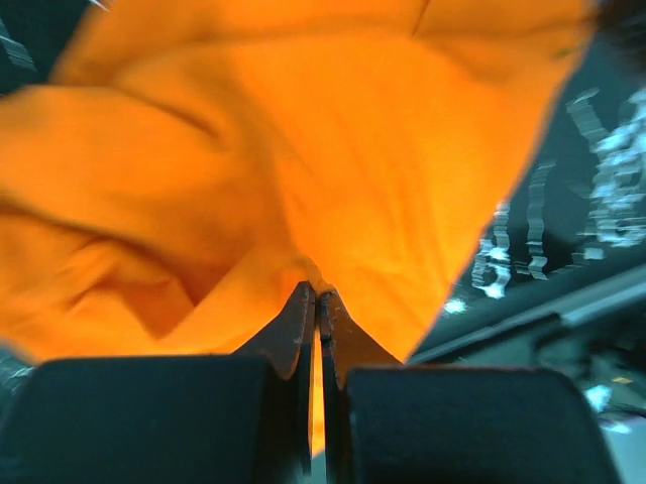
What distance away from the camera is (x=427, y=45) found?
0.19m

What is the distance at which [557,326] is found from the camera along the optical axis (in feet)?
1.01

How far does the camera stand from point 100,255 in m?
0.17

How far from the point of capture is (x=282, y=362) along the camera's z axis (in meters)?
0.08

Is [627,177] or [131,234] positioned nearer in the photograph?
[131,234]

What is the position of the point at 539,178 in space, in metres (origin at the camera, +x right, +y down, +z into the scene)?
(0.142, -0.044, 0.259)

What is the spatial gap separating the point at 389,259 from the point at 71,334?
17.3cm

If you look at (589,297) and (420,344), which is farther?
(589,297)

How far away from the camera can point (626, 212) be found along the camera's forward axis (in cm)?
28.7

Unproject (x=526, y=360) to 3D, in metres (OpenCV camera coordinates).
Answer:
(0.161, 0.092, 0.312)

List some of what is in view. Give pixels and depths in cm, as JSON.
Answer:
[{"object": "orange cloth", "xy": [333, 182], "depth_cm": 20.7}]

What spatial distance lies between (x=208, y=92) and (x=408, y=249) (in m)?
0.14

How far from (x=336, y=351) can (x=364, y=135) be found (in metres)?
0.14

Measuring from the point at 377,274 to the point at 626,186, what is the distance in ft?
0.65

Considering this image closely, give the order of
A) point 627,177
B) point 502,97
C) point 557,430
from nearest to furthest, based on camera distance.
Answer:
1. point 557,430
2. point 502,97
3. point 627,177

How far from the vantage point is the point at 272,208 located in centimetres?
20.0

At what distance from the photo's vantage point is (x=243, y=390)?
3.4 cm

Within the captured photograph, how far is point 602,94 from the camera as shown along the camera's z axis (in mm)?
248
